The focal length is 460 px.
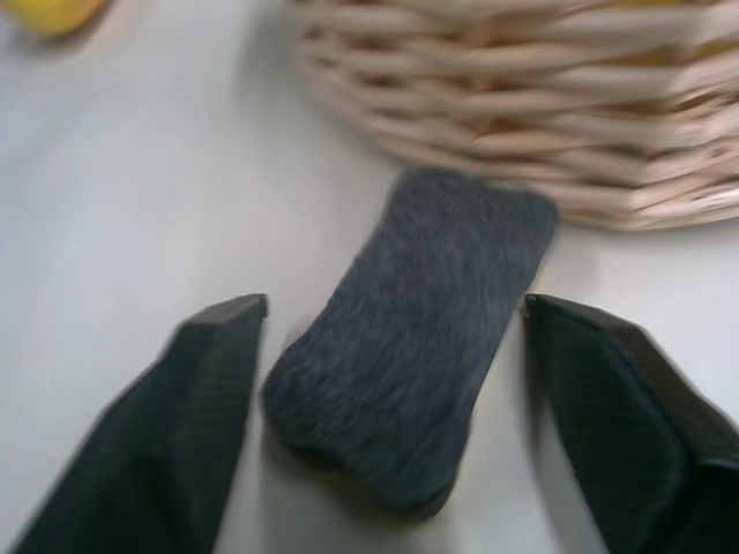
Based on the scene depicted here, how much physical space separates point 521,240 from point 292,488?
0.222ft

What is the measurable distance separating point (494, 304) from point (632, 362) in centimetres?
2.8

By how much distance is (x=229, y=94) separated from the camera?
0.18 meters

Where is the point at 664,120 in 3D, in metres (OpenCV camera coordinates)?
(0.058, -0.030, 0.088)

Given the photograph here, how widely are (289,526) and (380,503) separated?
18mm

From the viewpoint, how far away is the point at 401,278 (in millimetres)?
91

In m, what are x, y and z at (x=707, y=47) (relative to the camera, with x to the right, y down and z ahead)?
(0.058, -0.039, 0.076)

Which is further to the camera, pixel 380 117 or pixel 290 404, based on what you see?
pixel 380 117

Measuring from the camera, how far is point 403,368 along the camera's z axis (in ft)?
0.27

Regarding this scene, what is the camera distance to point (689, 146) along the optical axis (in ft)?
0.31

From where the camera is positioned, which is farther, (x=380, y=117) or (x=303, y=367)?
(x=380, y=117)

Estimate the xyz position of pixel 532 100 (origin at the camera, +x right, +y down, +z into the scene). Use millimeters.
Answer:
(35, -37, 95)

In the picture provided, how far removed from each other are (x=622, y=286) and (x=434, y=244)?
0.04m

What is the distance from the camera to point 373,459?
0.08 metres

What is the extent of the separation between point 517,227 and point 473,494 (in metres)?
0.05

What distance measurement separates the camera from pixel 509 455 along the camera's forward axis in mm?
87

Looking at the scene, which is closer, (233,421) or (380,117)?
(233,421)

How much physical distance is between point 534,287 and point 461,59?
5.0 centimetres

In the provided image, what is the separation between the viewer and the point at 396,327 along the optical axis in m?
0.09

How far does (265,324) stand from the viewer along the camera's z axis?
0.327 ft

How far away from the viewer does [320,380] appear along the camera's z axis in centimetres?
8.1
